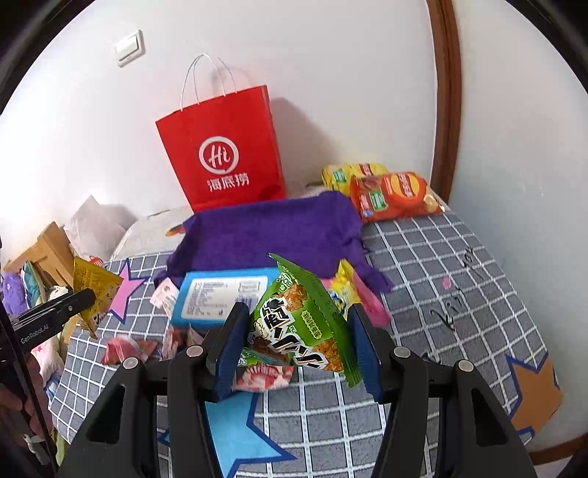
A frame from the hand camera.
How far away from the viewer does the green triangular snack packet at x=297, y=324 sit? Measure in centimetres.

9.5

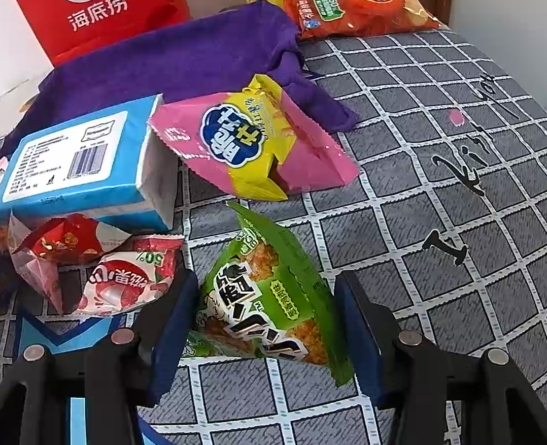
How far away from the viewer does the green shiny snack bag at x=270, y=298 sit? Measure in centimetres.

9.6

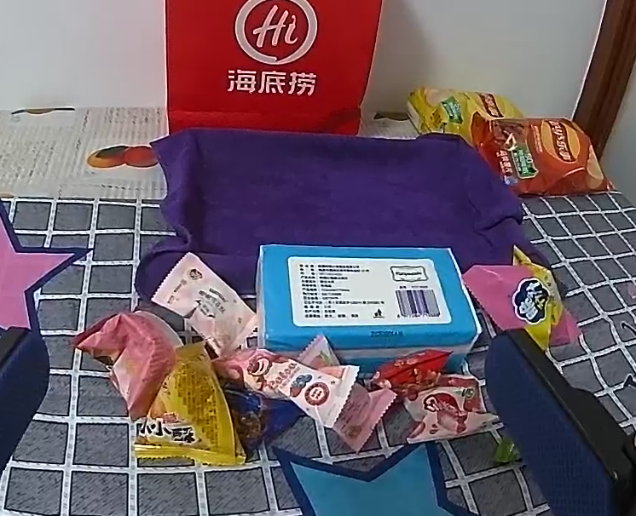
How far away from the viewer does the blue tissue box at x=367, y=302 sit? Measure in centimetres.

36.6

